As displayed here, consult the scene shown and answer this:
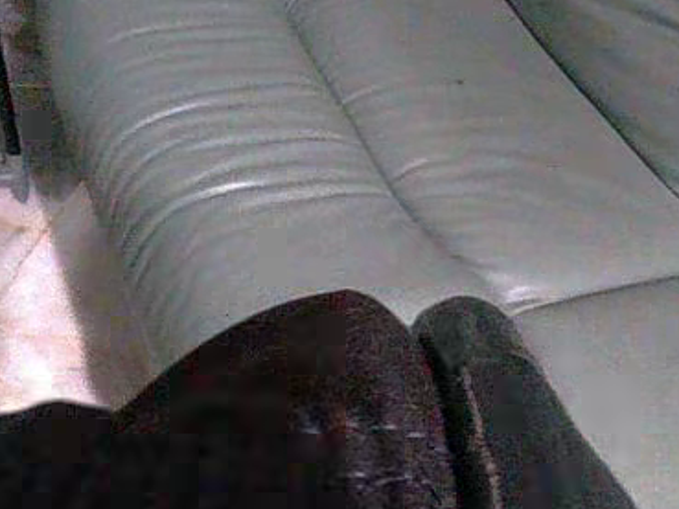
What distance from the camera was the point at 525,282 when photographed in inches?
22.22

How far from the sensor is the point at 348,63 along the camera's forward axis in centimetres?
65.8

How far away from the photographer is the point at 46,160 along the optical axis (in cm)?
101.3

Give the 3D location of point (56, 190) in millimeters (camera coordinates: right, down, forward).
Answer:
(-375, -86, 983)

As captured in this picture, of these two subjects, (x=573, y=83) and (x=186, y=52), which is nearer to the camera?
(x=186, y=52)

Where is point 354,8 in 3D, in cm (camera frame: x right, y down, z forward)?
(1.4, -23.3, 70.6)

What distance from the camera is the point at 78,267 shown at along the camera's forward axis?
92.1 cm

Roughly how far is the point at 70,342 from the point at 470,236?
1.712ft

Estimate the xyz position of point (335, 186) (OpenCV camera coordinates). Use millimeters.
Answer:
(-3, -51, 553)

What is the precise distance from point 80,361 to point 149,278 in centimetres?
40.5

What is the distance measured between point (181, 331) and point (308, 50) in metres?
0.308

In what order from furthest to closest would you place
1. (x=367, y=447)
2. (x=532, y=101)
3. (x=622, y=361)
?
1. (x=532, y=101)
2. (x=622, y=361)
3. (x=367, y=447)

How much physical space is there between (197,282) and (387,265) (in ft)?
0.433

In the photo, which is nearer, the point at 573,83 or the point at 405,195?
the point at 405,195

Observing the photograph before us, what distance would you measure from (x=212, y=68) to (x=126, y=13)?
0.302 feet

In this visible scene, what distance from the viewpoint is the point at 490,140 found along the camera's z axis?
0.648 m

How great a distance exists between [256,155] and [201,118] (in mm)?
53

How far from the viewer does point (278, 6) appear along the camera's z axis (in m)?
0.688

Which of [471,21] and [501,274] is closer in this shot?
[501,274]

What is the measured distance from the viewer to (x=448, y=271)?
54.2 cm

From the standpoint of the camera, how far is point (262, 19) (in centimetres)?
65.9

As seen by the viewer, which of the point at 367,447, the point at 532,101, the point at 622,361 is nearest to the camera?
the point at 367,447

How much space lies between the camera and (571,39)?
74.7cm
